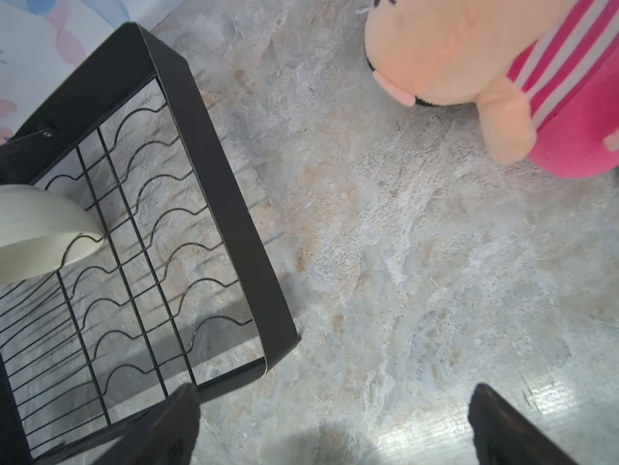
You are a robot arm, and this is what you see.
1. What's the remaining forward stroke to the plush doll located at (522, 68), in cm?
Approx. 12.1 cm.
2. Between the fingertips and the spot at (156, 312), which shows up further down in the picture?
The fingertips.
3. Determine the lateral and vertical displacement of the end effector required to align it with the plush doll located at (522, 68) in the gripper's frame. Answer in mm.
Right by 102 mm / up by 94 mm.
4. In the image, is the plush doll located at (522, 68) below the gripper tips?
No.
